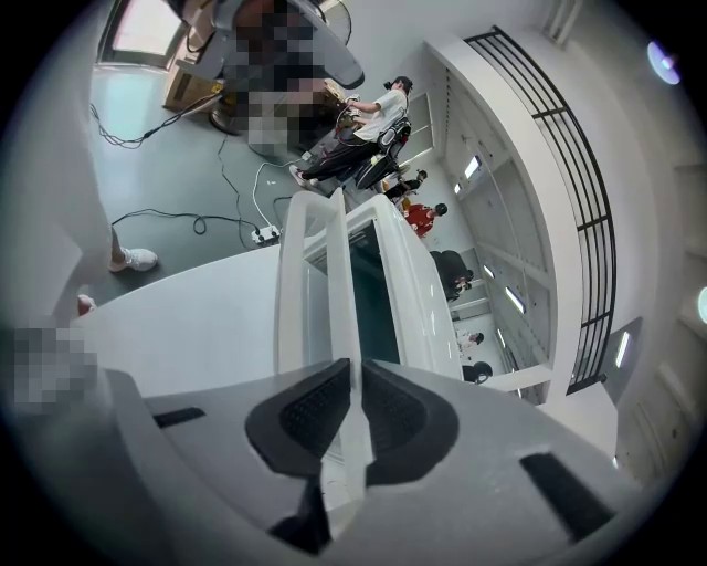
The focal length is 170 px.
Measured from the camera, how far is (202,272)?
0.782 feet

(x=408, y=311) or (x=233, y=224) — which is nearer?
(x=408, y=311)

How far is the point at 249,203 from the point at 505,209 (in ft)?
14.319

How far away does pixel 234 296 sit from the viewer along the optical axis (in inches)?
10.51

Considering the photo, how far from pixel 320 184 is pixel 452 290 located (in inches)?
80.88

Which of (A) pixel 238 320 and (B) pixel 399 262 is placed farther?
(A) pixel 238 320

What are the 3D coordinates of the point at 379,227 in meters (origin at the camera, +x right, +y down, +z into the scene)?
(0.031, -0.064, 0.203)

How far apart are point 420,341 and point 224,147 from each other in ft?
6.151

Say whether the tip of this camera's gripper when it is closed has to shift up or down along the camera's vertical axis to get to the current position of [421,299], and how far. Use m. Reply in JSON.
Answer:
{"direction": "up", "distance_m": 0.031}

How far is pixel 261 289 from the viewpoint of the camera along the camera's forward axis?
30.6cm

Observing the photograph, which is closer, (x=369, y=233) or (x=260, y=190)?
(x=369, y=233)

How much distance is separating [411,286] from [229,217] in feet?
4.211

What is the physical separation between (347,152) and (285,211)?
839 millimetres

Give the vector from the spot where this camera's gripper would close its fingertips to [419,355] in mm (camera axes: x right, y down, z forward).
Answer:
(65, 17, 31)

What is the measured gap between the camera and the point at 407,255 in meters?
0.180

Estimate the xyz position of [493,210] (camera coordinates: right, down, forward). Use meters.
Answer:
(3.521, -1.716, 3.363)

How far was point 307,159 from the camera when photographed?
197.0 cm

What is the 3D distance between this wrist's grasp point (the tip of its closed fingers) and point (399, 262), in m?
0.111

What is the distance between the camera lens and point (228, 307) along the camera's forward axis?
0.253 meters

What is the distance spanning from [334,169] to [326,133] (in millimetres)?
753

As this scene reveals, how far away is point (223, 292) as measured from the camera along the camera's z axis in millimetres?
256

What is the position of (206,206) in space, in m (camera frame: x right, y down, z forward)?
(-0.971, -0.468, 0.824)

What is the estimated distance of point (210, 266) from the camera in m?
0.250

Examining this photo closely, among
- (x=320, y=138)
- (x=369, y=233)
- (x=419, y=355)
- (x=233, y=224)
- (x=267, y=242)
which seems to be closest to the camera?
(x=419, y=355)

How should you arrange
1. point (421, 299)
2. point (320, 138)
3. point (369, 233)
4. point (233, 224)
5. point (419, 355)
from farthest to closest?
point (320, 138)
point (233, 224)
point (369, 233)
point (421, 299)
point (419, 355)

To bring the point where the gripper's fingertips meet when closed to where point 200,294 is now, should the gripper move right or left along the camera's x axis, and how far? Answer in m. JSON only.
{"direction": "left", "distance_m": 0.260}

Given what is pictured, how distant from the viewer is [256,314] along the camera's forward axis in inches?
11.15
